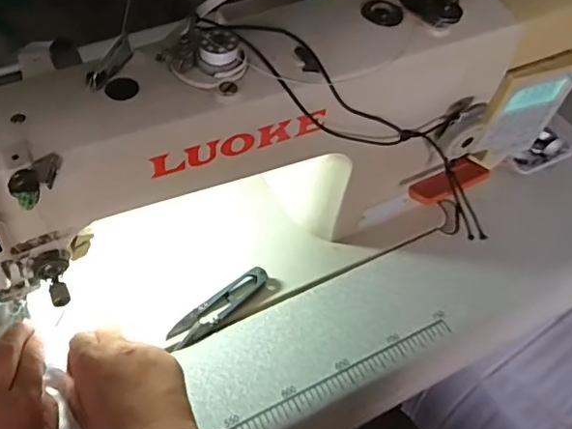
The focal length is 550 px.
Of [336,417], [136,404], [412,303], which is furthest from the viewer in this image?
[412,303]

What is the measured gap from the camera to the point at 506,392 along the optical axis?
71.4 centimetres

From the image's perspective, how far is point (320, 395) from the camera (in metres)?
0.47

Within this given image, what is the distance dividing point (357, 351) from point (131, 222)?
0.23 metres

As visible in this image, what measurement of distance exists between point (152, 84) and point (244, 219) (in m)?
0.22

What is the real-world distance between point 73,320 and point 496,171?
45.9 centimetres

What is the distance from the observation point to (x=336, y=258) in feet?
1.78

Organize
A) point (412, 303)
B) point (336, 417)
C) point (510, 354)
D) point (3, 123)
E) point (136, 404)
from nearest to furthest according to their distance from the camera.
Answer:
point (3, 123) < point (136, 404) < point (336, 417) < point (412, 303) < point (510, 354)

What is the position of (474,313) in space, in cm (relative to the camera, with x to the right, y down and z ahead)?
(16.1, 8.3, 53.3)

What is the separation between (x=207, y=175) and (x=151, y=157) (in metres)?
0.05

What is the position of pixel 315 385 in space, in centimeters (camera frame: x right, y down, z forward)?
(2.0, 13.4, 47.1)

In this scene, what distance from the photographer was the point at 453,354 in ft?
1.70

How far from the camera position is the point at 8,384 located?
1.263ft

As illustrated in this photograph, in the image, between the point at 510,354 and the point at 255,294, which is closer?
the point at 255,294

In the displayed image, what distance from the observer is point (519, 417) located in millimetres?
704

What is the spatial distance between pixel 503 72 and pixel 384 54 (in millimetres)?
126

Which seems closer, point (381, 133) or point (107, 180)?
point (107, 180)

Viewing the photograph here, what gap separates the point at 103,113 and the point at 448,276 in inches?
14.64

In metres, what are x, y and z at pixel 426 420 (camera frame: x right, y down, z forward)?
(0.180, 0.271, 0.821)

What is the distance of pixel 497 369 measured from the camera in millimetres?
718

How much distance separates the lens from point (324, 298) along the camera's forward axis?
515 millimetres

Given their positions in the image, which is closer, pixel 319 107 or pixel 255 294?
pixel 319 107

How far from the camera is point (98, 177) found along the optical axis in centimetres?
32.0
